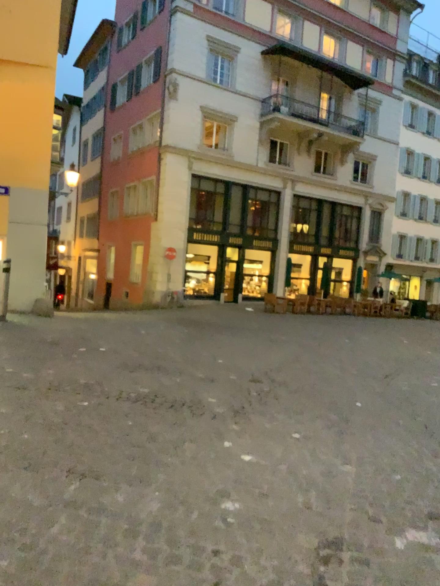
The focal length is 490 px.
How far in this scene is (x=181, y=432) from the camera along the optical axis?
12.3 feet

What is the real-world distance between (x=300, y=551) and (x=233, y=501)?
0.53 m

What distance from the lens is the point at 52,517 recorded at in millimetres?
2418

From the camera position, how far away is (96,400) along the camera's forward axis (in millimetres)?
4395

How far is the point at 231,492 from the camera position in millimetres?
2850

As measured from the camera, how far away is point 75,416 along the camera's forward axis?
3914 mm

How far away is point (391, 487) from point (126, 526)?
1658mm

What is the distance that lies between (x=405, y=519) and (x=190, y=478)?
1.23 m

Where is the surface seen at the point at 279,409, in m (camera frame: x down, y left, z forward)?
(1.15, -0.56, 4.55)

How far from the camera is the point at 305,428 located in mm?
4102

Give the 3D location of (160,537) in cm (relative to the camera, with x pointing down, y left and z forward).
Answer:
(120, 28, 233)

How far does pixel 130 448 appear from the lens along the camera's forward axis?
3359mm

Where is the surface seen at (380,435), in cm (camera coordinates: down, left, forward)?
(122, -132, 401)

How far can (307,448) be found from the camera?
3.64 m

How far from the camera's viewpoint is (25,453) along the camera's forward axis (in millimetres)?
3131
